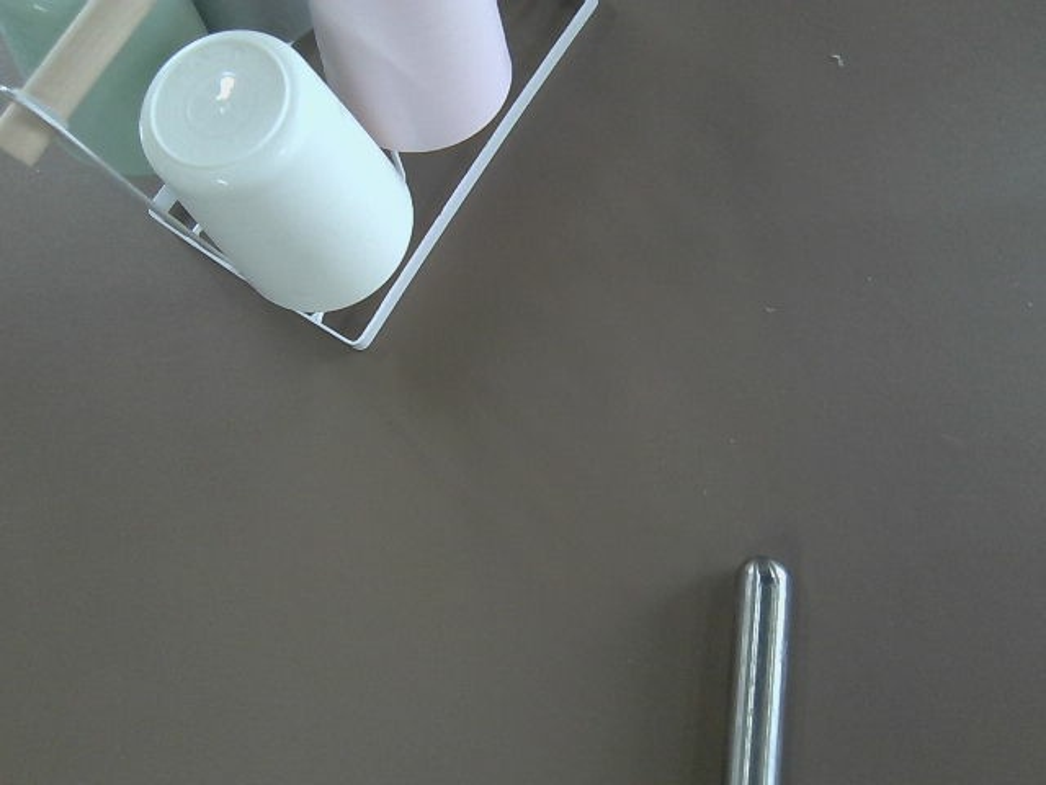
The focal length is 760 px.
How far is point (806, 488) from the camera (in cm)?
36.2
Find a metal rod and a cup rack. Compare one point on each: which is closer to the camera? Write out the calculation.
Metal rod: at (764, 584), depth ≈ 34.0 cm
Cup rack: at (487, 146), depth ≈ 39.2 cm
Depths: 34.0 < 39.2
Answer: metal rod
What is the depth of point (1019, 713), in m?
0.343
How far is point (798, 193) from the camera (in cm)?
38.3
